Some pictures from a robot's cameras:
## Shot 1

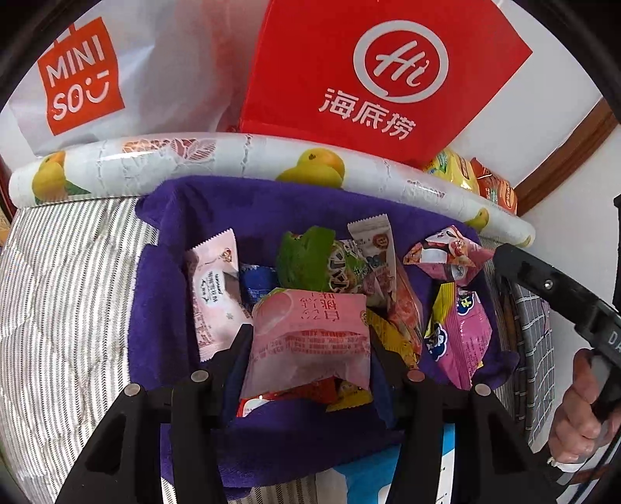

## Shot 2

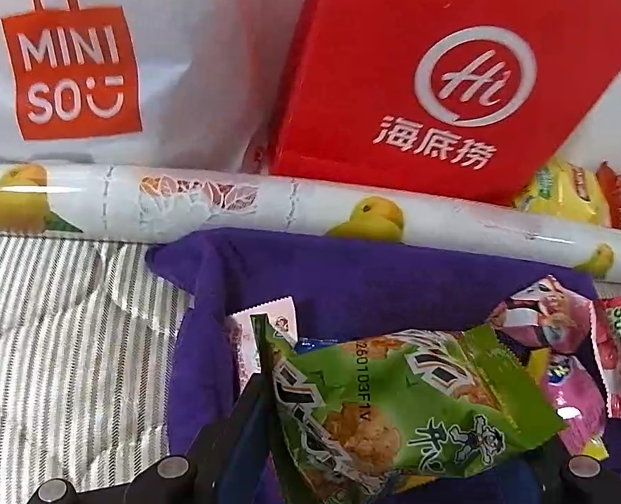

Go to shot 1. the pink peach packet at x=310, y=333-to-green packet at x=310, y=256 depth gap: 2.9 cm
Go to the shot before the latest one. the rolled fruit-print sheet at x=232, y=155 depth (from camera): 15.3 cm
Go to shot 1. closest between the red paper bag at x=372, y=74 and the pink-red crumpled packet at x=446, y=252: The red paper bag
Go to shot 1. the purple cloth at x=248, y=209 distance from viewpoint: 18.2 cm
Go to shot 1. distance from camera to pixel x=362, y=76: 14.2 cm
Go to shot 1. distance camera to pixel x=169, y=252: 13.3 cm
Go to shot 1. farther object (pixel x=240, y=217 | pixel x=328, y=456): Pixel x=240, y=217
